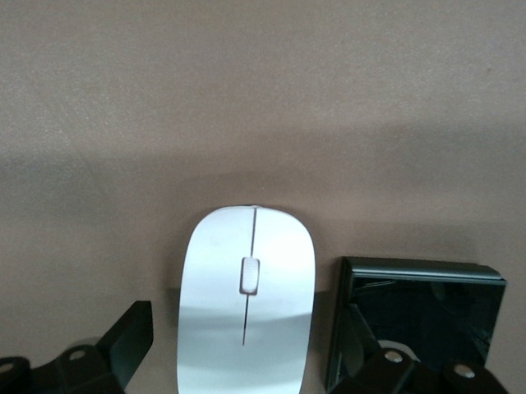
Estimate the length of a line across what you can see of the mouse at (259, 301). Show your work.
Actual size ~ 5.5 cm
Endpoints: (180, 298), (312, 304)
Size in pixels = sqrt((312 - 180)**2 + (304 - 298)**2) = 132 px
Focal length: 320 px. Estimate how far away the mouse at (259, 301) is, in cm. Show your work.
Depth = focal length * actual size / size in pixels = 320 * 5.5 / 132 = 13.3 cm
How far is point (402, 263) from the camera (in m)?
0.149
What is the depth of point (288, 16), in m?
0.130
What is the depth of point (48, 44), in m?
0.130
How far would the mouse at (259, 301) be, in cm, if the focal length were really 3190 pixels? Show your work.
Depth = focal length * actual size / size in pixels = 3190 * 5.5 / 132 = 132.9 cm
